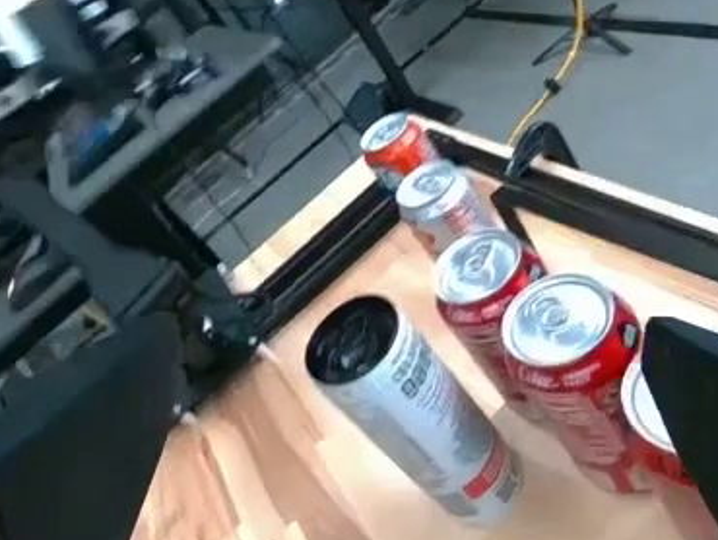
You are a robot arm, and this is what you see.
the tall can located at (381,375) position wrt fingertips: Left 0.5 cm, down 11.2 cm, forward 15.9 cm.
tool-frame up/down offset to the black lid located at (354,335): Down 10.4 cm.
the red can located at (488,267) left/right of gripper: Right.
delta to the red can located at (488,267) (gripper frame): Right 5.4 cm, down 8.5 cm, forward 22.4 cm.
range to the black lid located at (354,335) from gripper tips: 21.2 cm.
